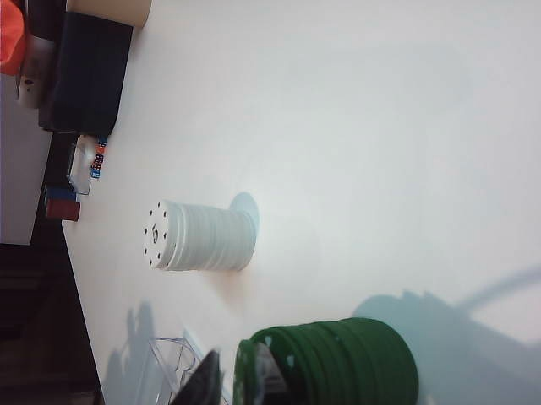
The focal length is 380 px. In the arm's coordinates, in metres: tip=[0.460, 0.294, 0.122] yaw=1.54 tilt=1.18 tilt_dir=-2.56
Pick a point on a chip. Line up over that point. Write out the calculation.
Chip: at (246, 371)
Where the gripper would land: (343, 348)
Offset right in the picture ~ -0.028 m
Offset up in the picture ~ -0.009 m
Picture right, in the arm's axes = (cos(yaw), sin(yaw)) = (cos(1.54), sin(1.54)) = (0.031, 1.000)
Picture up, in the arm's axes = (-sin(yaw), cos(yaw)) = (-1.000, 0.031)
Move = offset right * picture right + offset up * picture up = -0.028 * (0.031, 1.000) + (-0.009) * (-1.000, 0.031) = (0.008, -0.028) m
Target = tip + move = (0.460, 0.294) + (0.008, -0.028) = (0.468, 0.266) m
Length of the move = sqrt(0.008**2 + (-0.028)**2) = 0.029 m
Already lined up (within 0.02 m)? 0.029 >= 0.02, so no
